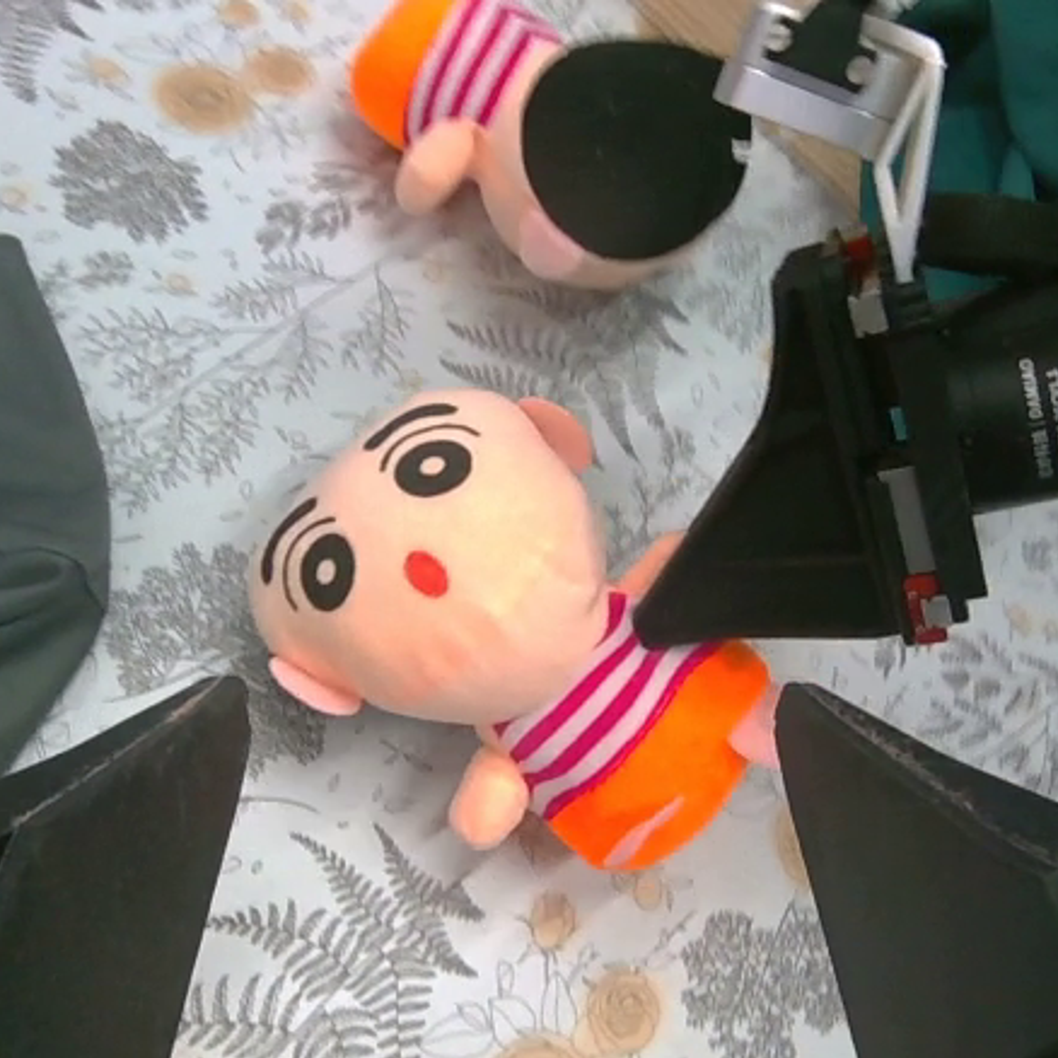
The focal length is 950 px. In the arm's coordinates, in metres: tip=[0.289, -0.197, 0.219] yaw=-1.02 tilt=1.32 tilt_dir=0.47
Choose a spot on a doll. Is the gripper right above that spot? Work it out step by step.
Doll: pixel (428, 585)
Going straight down, the gripper lands at: (336, 872)
Offset right in the image ≈ 0.008 m
Offset up in the image ≈ 0.066 m
Image right, in the arm's axes = (cos(yaw), sin(yaw)) = (cos(-1.02), sin(-1.02)) = (0.523, -0.852)
Image up, in the arm's axes = (-sin(yaw), cos(yaw)) = (0.852, 0.523)
Move = offset right × image right + offset up × image up = 0.008 × (0.523, -0.852) + 0.066 × (0.852, 0.523) = (0.060, 0.028) m
Goal = tip + move = (0.289, -0.197) + (0.060, 0.028) = (0.349, -0.169) m
Distance to move = √(0.060² + 0.028²) = 0.066 m
Lined up (within 0.02 m)? 0.066 ≥ 0.02, so no
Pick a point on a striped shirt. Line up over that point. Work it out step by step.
Striped shirt: pixel (481, 42)
Going straight down, the gripper lands at: (336, 872)
Offset right in the image ≈ 0.017 m
Offset up in the image ≈ 0.307 m
Image right, in the arm's axes = (cos(yaw), sin(yaw)) = (cos(-1.02), sin(-1.02)) = (0.523, -0.852)
Image up, in the arm's axes = (-sin(yaw), cos(yaw)) = (0.852, 0.523)
Move = offset right × image right + offset up × image up = 0.017 × (0.523, -0.852) + 0.307 × (0.852, 0.523) = (0.270, 0.146) m
Goal = tip + move = (0.289, -0.197) + (0.270, 0.146) = (0.559, -0.051) m
Distance to move = √(0.270² + 0.146²) = 0.307 m
Lined up before moving (within 0.02 m)? 0.307 ≥ 0.02, so no
